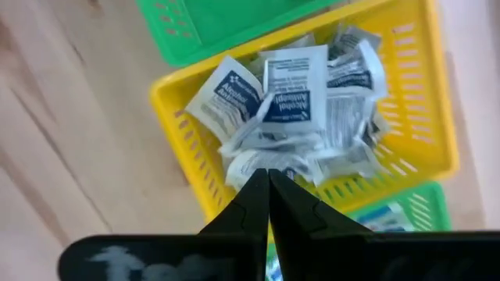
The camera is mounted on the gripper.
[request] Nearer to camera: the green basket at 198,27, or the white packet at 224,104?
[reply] white packet
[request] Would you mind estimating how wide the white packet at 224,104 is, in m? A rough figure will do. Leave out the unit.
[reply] 0.04
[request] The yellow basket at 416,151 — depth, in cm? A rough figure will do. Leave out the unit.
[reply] 17
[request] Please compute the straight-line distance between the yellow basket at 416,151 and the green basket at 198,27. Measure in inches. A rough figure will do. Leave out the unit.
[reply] 7
